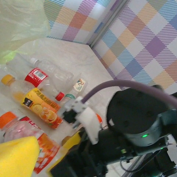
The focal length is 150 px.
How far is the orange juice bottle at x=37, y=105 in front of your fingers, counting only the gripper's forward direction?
About 271 mm

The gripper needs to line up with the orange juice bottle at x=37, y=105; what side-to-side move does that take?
199 mm to the left

